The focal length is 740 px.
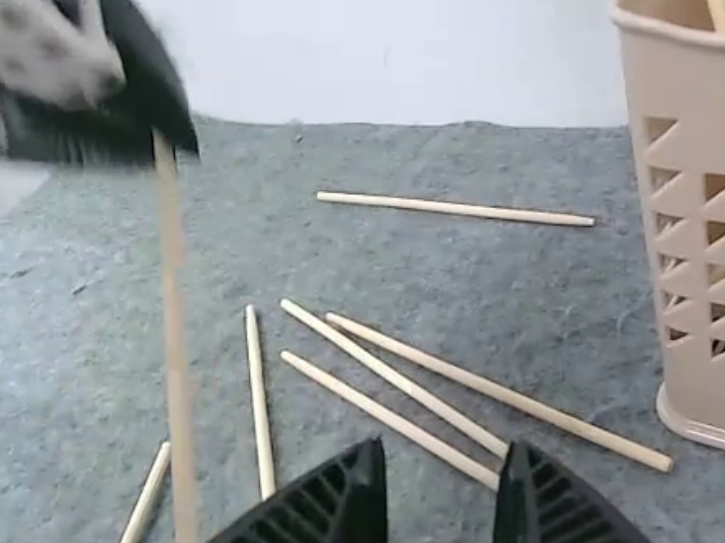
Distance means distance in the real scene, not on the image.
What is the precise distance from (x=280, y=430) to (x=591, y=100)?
286mm

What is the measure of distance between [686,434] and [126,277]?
376 mm

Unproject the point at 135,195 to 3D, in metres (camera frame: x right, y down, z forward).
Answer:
(-0.179, -0.060, 0.618)

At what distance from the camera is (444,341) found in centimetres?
35.2

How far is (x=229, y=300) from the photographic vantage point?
1.464 feet

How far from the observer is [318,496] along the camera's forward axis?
114mm

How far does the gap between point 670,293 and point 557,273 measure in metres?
0.13

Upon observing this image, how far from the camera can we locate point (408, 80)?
547mm

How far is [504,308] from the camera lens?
1.167 feet

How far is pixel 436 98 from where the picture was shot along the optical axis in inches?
21.28

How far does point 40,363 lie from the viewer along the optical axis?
45.7 centimetres

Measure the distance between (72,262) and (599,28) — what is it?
0.39 metres

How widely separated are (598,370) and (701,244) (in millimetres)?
112

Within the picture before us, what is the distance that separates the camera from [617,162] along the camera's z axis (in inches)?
16.75

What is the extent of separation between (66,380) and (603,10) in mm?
371

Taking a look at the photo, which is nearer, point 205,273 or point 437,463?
point 437,463

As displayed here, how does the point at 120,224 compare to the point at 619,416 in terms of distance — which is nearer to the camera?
the point at 619,416

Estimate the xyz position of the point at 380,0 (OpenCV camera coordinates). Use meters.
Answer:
(0.013, -0.184, 0.520)

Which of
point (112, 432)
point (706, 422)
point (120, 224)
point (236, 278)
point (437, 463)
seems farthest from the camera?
point (120, 224)

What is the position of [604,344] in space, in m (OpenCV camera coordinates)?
(0.106, 0.032, 0.313)

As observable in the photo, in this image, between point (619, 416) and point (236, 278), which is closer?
point (619, 416)

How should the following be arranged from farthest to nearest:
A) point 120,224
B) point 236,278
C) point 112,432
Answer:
point 120,224, point 236,278, point 112,432

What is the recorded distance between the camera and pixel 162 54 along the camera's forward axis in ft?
0.70
